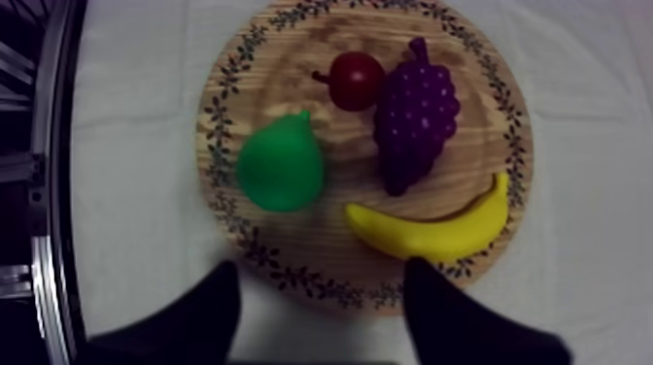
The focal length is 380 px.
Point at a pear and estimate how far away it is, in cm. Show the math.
Pixel: (280, 166)
Endpoints: (237, 178), (321, 153)
Apparent size = √((321 - 237)² + (178 - 153)²) = 88 px
Physical size ≈ 6.2 cm
Depth = focal length · physical size / apparent size = 380 · 6.2 / 88 = 26.8 cm
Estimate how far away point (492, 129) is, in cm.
32.5
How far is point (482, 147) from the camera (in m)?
0.323
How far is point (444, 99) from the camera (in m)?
0.281
